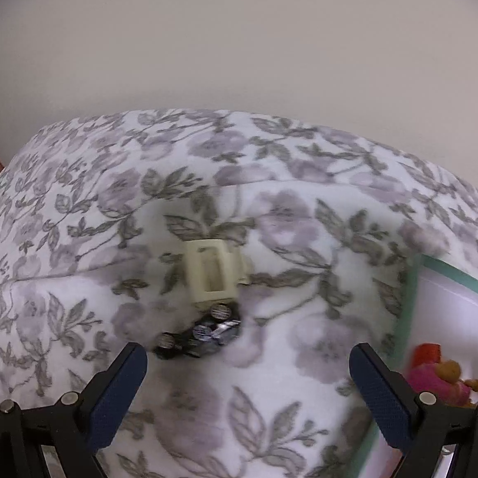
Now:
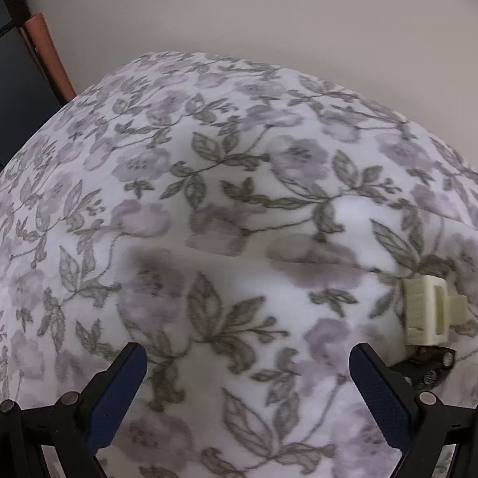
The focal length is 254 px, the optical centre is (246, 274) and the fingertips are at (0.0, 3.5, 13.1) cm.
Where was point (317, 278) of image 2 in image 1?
[114, 275]
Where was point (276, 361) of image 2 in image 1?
[94, 343]
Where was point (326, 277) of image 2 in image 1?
[120, 272]
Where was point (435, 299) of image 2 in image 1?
[202, 259]
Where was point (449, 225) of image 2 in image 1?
[250, 188]
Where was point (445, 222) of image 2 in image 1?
[244, 187]
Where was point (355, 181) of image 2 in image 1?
[157, 189]
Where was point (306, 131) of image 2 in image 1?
[129, 163]
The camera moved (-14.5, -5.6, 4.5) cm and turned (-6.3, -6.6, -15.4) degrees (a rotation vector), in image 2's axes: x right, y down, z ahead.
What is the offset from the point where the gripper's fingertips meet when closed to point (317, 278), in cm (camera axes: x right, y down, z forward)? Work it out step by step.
In image 1: (114, 275)
Lens distortion: too large to triangulate
Depth ≈ 18.2 cm
Right of the camera ≈ 5.3 cm
Down from the camera ≈ 0.4 cm
From the fingertips = (right, down, depth) − fingertips = (5.3, 0.4, 18.2) − (0.0, 3.5, 13.1) = (5.3, -3.1, 5.1) cm
Between the fingers? no
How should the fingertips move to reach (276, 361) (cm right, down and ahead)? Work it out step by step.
In image 1: (94, 343)
Lens distortion: too large to triangulate
Depth ≈ 17.0 cm
Right of the camera ≈ 2.1 cm
Down from the camera ≈ 6.1 cm
From the fingertips = (right, down, depth) − fingertips = (2.1, 6.1, 17.0) − (0.0, 3.5, 13.1) = (2.1, 2.6, 3.9) cm
Between the fingers? no
